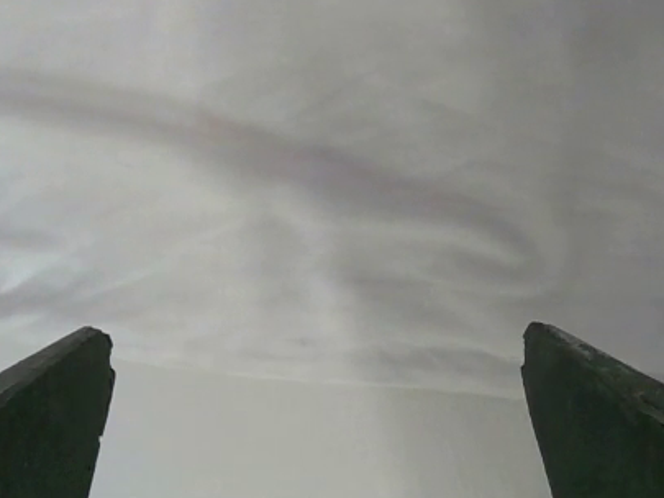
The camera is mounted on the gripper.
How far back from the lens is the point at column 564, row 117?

It's about 19 cm away.

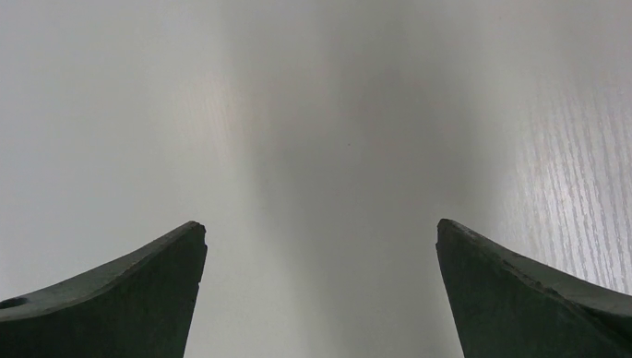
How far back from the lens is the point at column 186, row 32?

It's about 28 cm away.

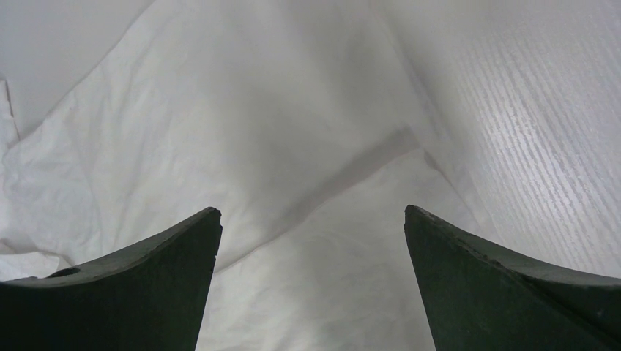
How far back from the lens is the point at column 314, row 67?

It's about 21 cm away.

